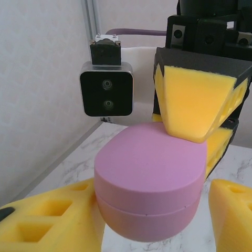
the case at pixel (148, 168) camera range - 0.067m
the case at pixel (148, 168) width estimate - 0.036m
